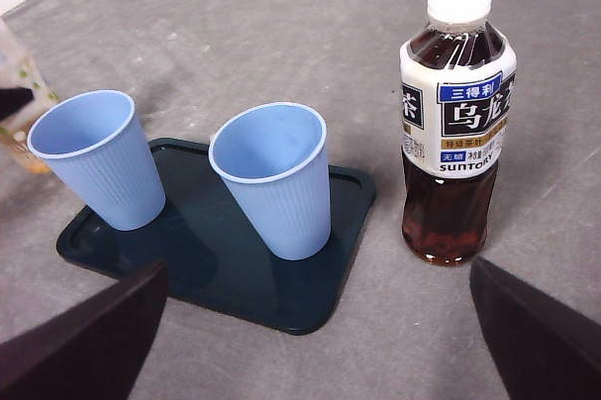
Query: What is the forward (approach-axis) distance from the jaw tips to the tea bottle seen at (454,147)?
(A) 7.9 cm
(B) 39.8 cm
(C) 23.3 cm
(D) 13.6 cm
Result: D
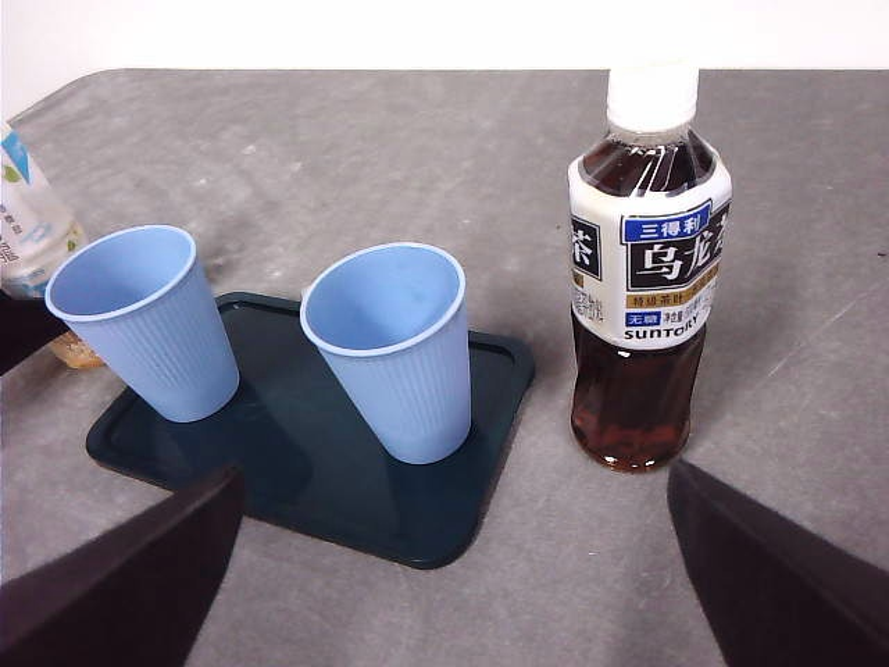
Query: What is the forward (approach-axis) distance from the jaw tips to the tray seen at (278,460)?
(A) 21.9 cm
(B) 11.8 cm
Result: A
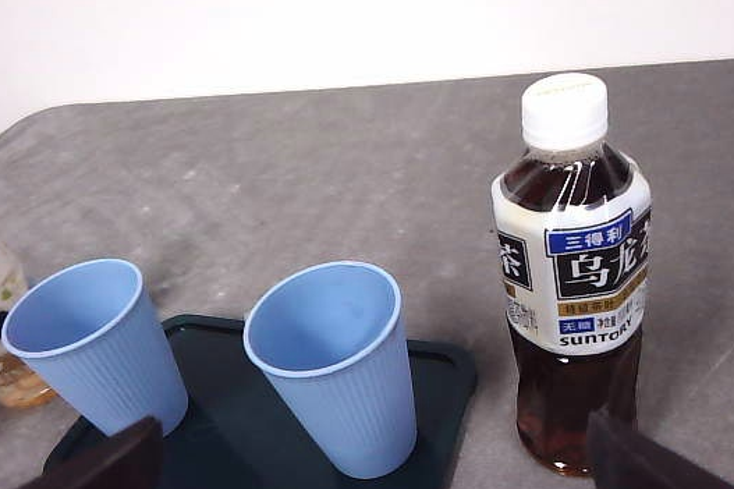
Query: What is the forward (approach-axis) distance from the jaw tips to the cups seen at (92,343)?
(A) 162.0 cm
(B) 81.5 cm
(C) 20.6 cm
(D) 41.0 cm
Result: C
